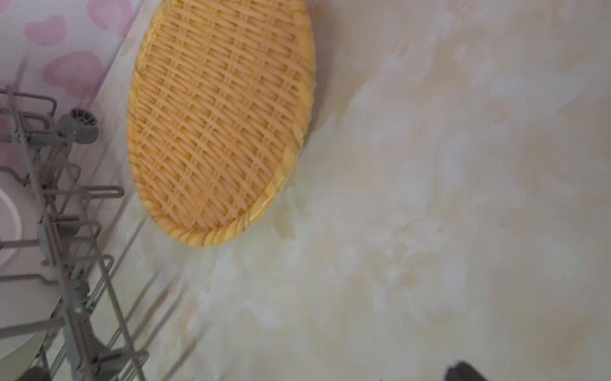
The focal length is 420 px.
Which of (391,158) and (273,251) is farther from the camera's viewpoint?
(273,251)

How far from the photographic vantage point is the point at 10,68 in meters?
0.362

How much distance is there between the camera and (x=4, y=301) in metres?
0.258

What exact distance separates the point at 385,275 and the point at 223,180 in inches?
4.37

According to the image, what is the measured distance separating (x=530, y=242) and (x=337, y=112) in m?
0.103

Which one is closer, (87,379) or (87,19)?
(87,379)

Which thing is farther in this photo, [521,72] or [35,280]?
[35,280]

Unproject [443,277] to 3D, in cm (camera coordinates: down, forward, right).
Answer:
(3.3, 19.3, 5.6)

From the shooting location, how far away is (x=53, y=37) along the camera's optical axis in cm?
36.3

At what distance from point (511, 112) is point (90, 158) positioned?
36.5 centimetres

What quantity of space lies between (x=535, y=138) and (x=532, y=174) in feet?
0.044

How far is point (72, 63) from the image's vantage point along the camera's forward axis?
15.52 inches

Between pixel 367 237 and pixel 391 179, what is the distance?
0.029 metres

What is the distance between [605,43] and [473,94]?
4.4 centimetres

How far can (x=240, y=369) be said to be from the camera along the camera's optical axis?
0.855ft

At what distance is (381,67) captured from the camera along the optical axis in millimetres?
213

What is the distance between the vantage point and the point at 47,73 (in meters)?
0.387

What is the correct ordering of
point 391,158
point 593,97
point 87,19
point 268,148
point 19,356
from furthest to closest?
point 87,19
point 19,356
point 268,148
point 391,158
point 593,97

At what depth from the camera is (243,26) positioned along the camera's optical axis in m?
0.255

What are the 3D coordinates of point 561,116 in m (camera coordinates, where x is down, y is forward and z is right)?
(-0.027, 0.170, 0.093)

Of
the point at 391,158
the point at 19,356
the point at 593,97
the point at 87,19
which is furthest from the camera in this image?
the point at 87,19

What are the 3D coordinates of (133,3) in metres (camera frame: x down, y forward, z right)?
(-0.174, 0.382, -0.171)

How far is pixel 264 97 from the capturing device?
0.243m
